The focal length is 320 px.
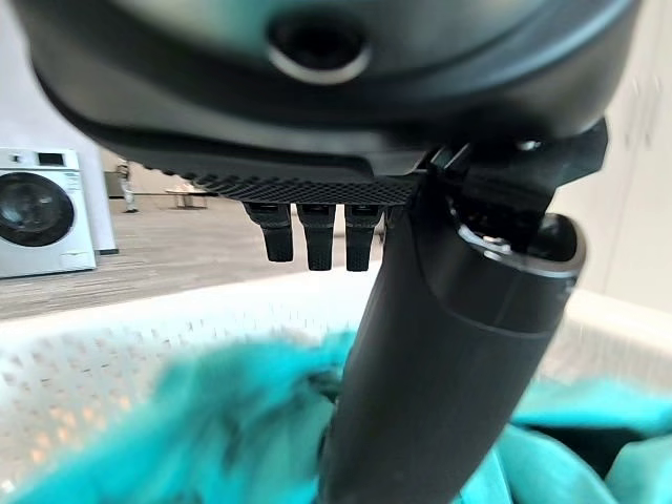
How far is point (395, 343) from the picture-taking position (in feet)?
0.24

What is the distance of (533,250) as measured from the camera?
68 millimetres

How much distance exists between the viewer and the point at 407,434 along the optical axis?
95 mm

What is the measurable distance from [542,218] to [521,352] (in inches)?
1.44

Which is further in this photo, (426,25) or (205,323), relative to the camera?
(205,323)

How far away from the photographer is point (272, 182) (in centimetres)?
7.6

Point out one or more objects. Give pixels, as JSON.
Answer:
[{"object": "teal cloth", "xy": [210, 419]}]

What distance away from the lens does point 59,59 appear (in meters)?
0.05

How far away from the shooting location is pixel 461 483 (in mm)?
105

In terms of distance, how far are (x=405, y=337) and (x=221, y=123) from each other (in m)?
0.06

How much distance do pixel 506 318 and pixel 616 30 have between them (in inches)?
2.01

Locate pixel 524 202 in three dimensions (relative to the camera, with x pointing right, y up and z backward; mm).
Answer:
(33, 12, -61)

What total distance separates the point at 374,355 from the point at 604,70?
0.224ft

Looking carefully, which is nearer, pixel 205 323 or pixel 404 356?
pixel 404 356

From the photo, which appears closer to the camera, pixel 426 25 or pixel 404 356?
pixel 426 25

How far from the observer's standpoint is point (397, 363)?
0.07 m

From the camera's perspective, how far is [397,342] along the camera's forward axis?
7.4 cm

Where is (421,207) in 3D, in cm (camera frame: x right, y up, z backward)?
(1.5, 1.2, -6.9)
